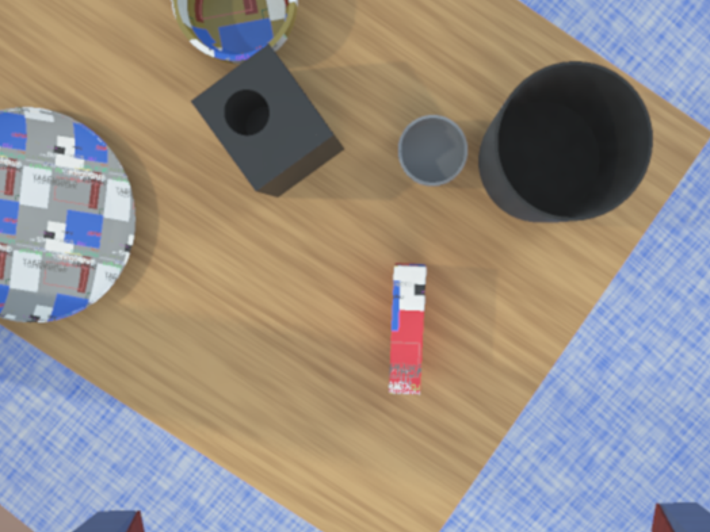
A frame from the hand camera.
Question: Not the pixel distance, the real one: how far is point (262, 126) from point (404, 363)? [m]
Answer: 0.181

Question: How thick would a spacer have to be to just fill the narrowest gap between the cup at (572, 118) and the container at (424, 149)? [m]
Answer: 0.009

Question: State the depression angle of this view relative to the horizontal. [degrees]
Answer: 84

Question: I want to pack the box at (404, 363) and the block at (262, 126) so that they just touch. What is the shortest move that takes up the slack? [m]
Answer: 0.083

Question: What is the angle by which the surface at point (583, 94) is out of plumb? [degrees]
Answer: 1

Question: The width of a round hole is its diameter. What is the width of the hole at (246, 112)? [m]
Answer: 0.027

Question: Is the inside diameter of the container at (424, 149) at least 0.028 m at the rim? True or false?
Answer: True.

